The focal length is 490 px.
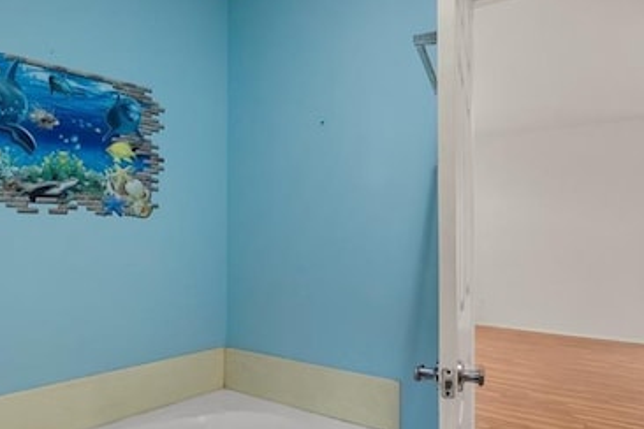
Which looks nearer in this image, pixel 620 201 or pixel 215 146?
pixel 215 146

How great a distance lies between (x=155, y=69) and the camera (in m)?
2.28

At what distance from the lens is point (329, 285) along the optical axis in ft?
6.94

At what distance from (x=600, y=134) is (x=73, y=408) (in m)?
5.52

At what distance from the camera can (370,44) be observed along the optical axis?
2.01m

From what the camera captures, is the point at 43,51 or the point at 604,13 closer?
the point at 43,51

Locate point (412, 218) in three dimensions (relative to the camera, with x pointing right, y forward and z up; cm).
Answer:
(36, 187, -2)

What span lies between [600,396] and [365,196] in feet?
9.03

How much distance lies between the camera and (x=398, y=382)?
6.21 ft

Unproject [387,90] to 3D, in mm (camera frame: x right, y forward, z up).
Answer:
(271, 1948, 494)

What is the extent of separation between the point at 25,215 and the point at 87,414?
31.8 inches

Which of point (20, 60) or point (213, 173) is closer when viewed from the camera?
point (20, 60)

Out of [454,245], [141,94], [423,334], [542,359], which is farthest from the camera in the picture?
[542,359]

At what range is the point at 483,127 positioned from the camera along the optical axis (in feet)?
19.1

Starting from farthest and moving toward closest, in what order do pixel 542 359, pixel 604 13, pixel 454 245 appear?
pixel 542 359 > pixel 604 13 > pixel 454 245

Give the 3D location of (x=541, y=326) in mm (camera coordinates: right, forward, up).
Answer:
(2655, 5703, -1347)

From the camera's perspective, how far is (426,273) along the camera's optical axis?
1.84 metres

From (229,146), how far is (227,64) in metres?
0.42

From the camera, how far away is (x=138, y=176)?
2209mm

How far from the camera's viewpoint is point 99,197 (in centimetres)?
210

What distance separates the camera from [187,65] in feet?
7.88

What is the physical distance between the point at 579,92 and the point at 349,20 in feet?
10.00

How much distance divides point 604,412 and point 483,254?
3.32 metres
